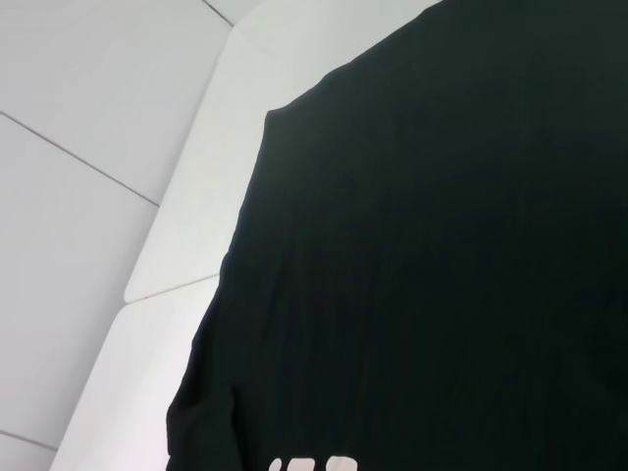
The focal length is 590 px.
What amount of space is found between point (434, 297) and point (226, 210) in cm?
40.2

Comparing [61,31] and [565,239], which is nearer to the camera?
[565,239]

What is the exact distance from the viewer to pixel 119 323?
845 mm

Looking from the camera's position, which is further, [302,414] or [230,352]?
[230,352]

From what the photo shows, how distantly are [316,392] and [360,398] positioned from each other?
4.9 cm

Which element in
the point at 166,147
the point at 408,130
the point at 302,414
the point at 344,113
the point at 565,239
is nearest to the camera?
the point at 565,239

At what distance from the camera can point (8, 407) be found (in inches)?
31.35

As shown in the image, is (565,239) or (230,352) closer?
(565,239)

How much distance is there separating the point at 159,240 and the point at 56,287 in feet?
0.510

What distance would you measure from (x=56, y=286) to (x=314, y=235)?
0.474m

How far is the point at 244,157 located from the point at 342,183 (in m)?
0.256

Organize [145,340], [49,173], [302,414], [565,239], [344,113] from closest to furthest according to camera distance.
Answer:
1. [565,239]
2. [302,414]
3. [344,113]
4. [145,340]
5. [49,173]

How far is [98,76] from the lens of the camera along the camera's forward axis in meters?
0.949

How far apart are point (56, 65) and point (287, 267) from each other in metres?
0.569

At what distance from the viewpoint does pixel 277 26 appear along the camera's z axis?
0.949 metres

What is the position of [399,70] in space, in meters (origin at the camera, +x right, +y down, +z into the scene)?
(0.081, -0.170, 0.608)

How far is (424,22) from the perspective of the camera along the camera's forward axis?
61.8 centimetres

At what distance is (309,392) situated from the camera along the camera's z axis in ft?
1.538

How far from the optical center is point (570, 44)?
443 mm

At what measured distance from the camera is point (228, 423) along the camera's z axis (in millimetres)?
520

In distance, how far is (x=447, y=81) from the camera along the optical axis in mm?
535

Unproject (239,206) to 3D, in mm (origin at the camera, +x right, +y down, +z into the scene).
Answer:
(-99, -38, 734)

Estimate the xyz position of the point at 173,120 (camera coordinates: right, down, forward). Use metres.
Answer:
(-0.252, -0.201, 1.025)
